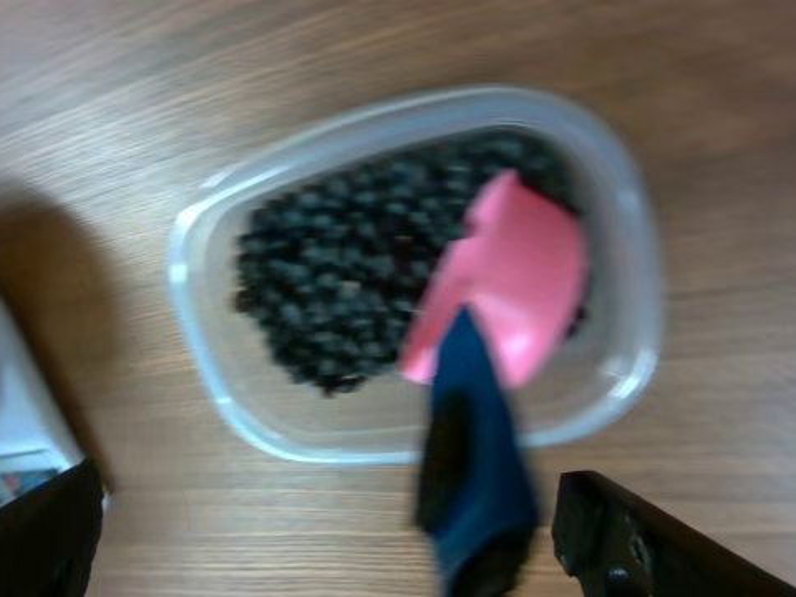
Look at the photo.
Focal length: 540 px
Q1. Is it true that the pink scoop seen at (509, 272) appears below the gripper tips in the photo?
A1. no

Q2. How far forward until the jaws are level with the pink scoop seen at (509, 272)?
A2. 0.093 meters

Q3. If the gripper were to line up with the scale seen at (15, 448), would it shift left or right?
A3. left

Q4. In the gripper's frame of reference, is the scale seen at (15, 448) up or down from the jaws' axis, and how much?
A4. down: 0.163 meters

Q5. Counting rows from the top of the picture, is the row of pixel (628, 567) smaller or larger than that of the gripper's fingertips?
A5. larger

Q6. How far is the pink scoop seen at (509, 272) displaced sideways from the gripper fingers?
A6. right: 0.056 meters

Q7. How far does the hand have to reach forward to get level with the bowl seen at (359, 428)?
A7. 0.162 meters

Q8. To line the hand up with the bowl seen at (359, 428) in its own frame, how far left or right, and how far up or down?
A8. right: 0.011 meters, down: 0.113 meters

